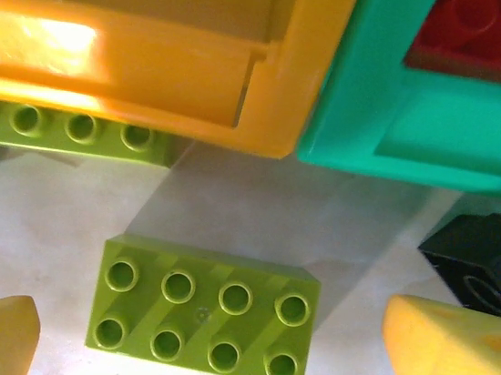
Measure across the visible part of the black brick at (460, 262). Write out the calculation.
True size ≈ 2.8 cm
Endpoints: (460, 215), (460, 300)
Size in pixels = 300 − 215 = 85 px
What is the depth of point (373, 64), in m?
0.069
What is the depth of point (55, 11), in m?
0.078
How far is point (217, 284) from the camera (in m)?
0.101
